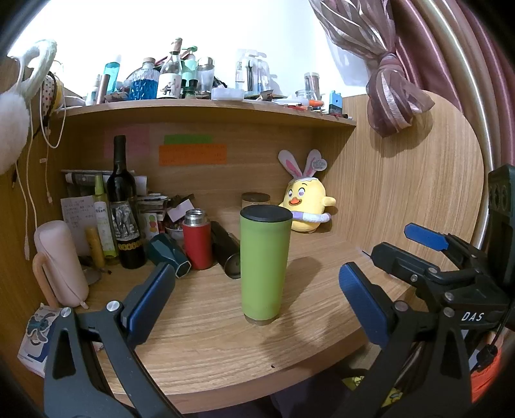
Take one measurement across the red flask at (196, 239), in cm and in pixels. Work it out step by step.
Actual span: about 5.9 cm
Endpoints: (183, 240), (211, 238)
Span in pixels = sqrt((211 - 183)^2 + (240 - 238)^2) = 28 px
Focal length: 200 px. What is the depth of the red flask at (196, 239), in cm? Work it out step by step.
Distance = focal length * actual span / span in pixels = 200 * 5.9 / 28 = 42.1 cm
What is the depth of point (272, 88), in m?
0.607
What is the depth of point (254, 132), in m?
0.612
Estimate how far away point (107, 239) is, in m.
0.361
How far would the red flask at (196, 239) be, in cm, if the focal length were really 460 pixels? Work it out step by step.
Distance = focal length * actual span / span in pixels = 460 * 5.9 / 28 = 96.9 cm
